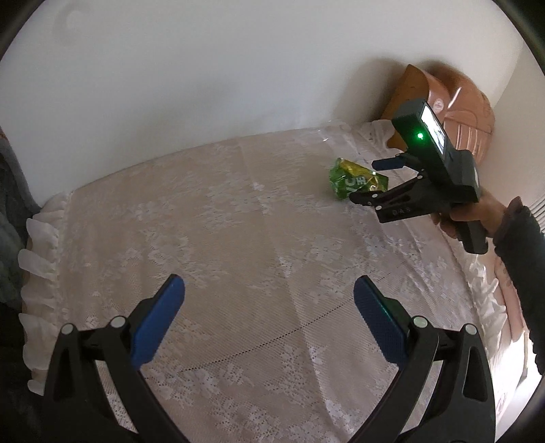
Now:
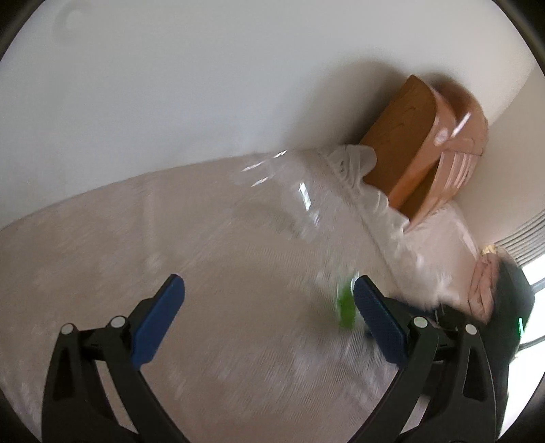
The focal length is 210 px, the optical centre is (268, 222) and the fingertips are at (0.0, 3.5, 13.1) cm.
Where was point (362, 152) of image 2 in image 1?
[383, 124]
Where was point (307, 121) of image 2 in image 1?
[343, 103]
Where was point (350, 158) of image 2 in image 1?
[375, 129]
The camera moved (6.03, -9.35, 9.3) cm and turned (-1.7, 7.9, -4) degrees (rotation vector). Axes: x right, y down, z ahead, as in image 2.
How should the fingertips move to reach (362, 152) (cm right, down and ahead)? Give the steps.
Same point in image 1: (383, 124)
Lens distortion: too large to triangulate
Estimated depth: about 29.8 cm
Right of the camera: about 15.1 cm
Down from the camera: about -11.0 cm
From the fingertips = (right, down, depth) - fingertips = (15.1, -11.0, 29.8) - (0.0, 3.5, 13.1) = (15.1, -14.5, 16.7) cm
Between the fingers? no
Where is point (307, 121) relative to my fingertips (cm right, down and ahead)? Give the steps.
Same point in image 1: (343, 103)
Lens distortion: too large to triangulate
Estimated depth: about 25.8 cm
Right of the camera: about 5.3 cm
Down from the camera: about -13.7 cm
From the fingertips = (right, down, depth) - fingertips = (5.3, -13.7, 25.8) - (0.0, 3.5, 13.1) = (5.3, -17.2, 12.7) cm
Between the fingers? no
